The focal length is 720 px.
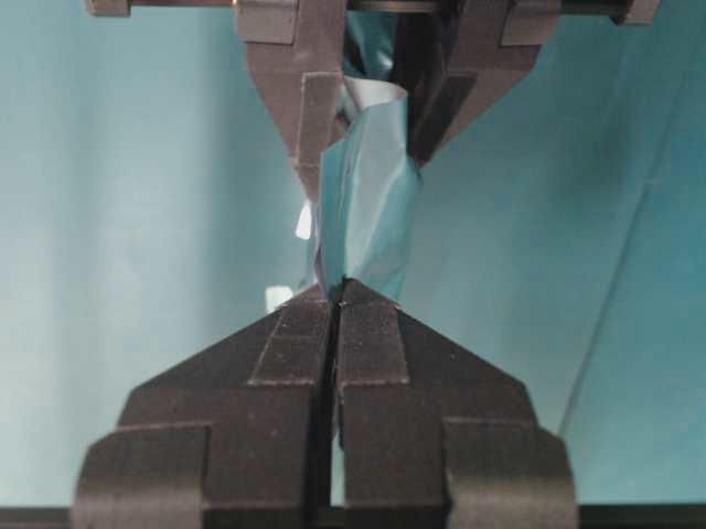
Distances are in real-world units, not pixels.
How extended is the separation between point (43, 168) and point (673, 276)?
281mm

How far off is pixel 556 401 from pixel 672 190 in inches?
4.91

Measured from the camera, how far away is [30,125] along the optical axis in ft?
0.934

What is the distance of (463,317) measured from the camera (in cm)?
34.0

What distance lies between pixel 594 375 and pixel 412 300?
0.106 meters

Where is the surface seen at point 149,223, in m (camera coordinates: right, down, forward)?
(-0.086, -0.022, 0.309)

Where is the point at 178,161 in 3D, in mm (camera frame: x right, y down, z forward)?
(-70, -47, 294)

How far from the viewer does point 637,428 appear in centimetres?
38.3

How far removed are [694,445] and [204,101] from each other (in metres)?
0.313

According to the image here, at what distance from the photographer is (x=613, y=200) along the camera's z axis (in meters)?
0.308

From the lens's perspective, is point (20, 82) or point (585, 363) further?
point (585, 363)

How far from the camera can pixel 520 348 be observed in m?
0.351

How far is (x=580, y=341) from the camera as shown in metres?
0.349

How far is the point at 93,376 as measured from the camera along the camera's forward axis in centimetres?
35.6

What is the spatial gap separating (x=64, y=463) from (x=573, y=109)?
31.3 centimetres

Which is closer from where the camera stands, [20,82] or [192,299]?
[20,82]

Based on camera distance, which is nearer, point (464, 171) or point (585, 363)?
point (464, 171)

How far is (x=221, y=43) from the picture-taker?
26.9 centimetres

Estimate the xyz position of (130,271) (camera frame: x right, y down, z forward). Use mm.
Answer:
(-98, -2, 323)

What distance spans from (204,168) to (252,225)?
0.032 metres

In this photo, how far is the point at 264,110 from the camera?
0.283 metres
